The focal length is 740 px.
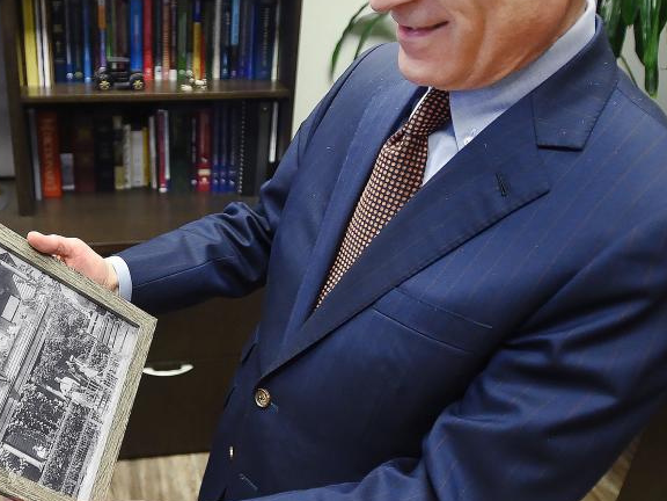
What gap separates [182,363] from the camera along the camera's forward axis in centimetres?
203

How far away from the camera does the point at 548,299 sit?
73 cm

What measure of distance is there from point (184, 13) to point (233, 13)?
13 cm

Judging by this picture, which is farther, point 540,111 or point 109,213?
point 109,213

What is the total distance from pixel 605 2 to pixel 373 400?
1.25 metres

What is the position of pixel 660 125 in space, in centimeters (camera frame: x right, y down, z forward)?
(33, -13, 79)

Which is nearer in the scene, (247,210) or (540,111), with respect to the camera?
(540,111)

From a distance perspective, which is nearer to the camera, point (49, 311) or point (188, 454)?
point (49, 311)

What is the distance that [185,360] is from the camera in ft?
6.61

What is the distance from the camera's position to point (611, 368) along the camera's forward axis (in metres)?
0.69

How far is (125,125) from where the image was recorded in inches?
79.8

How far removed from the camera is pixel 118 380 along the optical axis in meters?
1.00

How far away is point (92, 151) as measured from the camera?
2009 mm

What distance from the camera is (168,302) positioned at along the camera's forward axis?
1134mm

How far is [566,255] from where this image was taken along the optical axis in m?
0.72

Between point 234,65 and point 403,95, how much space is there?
1.16 meters

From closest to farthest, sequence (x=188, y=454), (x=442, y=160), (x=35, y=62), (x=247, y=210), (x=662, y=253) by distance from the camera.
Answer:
(x=662, y=253) → (x=442, y=160) → (x=247, y=210) → (x=35, y=62) → (x=188, y=454)

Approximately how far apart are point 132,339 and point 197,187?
44.6 inches

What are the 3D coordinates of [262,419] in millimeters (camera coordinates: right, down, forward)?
(-93, 220, 950)

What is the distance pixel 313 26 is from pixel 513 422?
1.72 meters

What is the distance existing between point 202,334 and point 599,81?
4.61ft

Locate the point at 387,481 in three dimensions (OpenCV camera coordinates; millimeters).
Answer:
(59, 254, 807)

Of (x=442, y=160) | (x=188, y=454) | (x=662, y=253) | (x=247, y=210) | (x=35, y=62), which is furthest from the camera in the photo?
(x=188, y=454)
